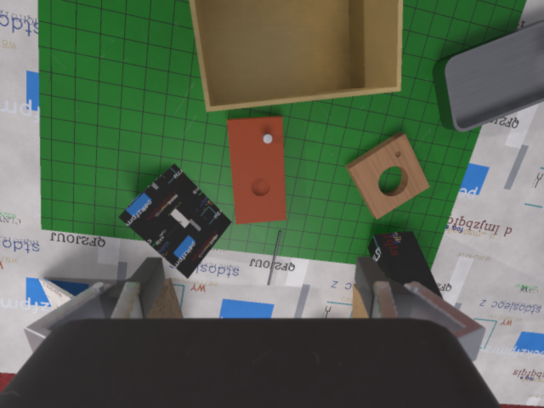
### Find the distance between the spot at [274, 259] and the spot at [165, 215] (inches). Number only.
5

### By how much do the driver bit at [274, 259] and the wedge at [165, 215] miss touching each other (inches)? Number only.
2

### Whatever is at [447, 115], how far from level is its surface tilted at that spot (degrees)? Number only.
89

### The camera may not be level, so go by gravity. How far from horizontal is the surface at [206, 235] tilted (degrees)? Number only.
42

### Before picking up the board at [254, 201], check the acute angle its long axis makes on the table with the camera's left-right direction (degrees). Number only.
87

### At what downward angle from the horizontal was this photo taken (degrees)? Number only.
71

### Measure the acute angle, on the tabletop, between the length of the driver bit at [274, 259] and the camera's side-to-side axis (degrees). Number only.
79

